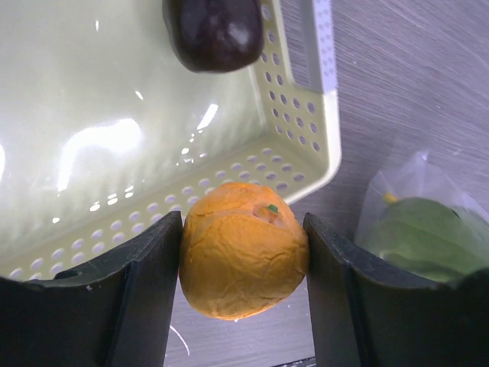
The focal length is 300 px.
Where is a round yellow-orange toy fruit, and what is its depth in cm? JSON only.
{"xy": [245, 246], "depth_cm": 11.0}
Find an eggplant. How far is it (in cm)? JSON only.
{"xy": [216, 34], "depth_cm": 16.8}
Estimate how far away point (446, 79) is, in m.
0.343
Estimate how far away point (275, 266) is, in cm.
11.1
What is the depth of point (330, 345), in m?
0.090
